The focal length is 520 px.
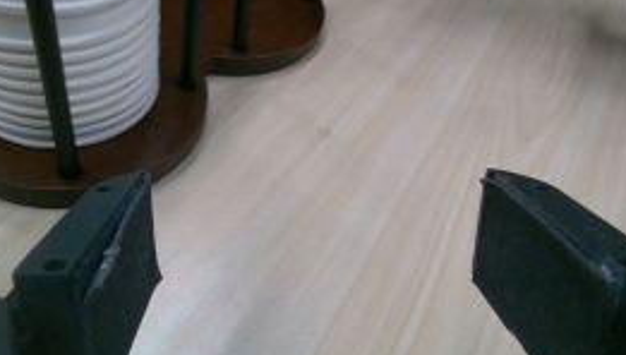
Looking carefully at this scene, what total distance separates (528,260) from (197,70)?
0.555 feet

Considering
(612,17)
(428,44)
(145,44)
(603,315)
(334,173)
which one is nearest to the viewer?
(603,315)

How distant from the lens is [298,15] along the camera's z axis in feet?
0.890

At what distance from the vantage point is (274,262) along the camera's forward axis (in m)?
0.183

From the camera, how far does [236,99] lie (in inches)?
9.24

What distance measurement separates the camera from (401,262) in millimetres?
194

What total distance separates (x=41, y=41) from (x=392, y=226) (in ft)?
0.450

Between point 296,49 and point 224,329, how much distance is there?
14.4 cm

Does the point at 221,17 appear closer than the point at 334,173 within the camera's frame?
No

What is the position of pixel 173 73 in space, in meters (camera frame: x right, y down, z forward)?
(-0.060, -0.045, 0.220)

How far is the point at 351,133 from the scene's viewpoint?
235mm

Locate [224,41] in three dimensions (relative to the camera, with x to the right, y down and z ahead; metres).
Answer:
(-0.042, -0.064, 0.242)

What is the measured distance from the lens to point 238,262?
0.590 ft

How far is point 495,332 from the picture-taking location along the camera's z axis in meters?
0.184

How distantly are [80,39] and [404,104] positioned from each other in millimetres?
156

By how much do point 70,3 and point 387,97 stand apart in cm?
15.6

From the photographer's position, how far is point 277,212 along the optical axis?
7.78 inches

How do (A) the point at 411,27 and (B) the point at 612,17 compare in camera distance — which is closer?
(A) the point at 411,27

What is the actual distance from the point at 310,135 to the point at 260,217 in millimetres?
51

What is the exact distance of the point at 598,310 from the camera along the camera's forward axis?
0.073 m

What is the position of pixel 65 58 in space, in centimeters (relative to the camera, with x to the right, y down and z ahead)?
(-7.6, -3.7, 15.3)

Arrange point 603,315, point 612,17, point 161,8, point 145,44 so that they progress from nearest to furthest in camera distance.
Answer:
point 603,315
point 145,44
point 161,8
point 612,17
